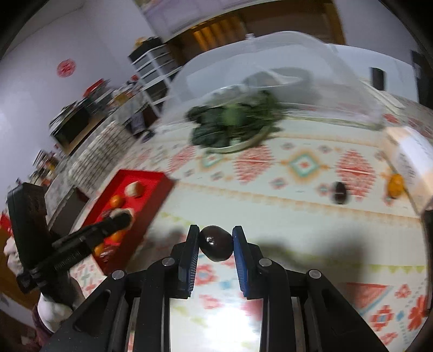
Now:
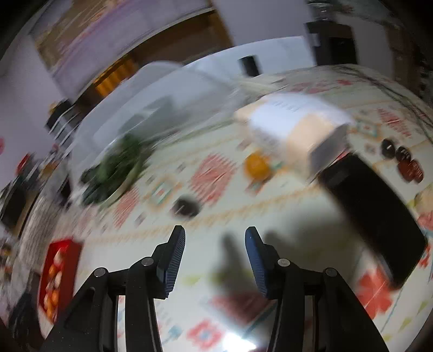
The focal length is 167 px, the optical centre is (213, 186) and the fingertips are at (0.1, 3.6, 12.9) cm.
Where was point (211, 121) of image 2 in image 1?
[353, 118]
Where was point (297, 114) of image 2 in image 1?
[430, 162]
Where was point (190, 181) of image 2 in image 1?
[337, 167]
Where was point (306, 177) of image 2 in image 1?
[416, 209]
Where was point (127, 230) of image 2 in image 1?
[258, 189]
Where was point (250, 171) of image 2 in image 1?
[389, 185]
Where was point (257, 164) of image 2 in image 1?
[400, 183]
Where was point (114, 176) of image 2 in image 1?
[248, 126]
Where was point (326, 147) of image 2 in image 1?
out of view
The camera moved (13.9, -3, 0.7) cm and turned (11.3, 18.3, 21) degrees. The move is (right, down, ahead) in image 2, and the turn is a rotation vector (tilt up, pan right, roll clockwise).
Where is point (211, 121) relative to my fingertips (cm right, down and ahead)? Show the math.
Same point in image 1: (353, 118)
Lens distortion: too large to triangulate
Depth by eye: about 31.0 cm
Right of the camera: about -0.5 cm
Down from the camera: about -13.0 cm
From the fingertips = (right, down, depth) - fingertips = (-0.5, -13.0, 31.0) - (0.1, 3.6, 12.9) = (-0.6, -16.6, 18.1) cm
Would closing now pinch that exact spot? no
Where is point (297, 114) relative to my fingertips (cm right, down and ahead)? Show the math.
Same point in image 1: (430, 162)
Lens distortion: too large to triangulate
Depth by eye: about 15.4 cm
Right of the camera: about 9.2 cm
Down from the camera: about -8.0 cm
From the fingertips = (right, down, depth) - fingertips = (9.2, -8.0, 15.4) - (0.1, 3.6, 12.9) = (9.1, -11.6, 2.5) cm
Would closing now pinch that exact spot? no
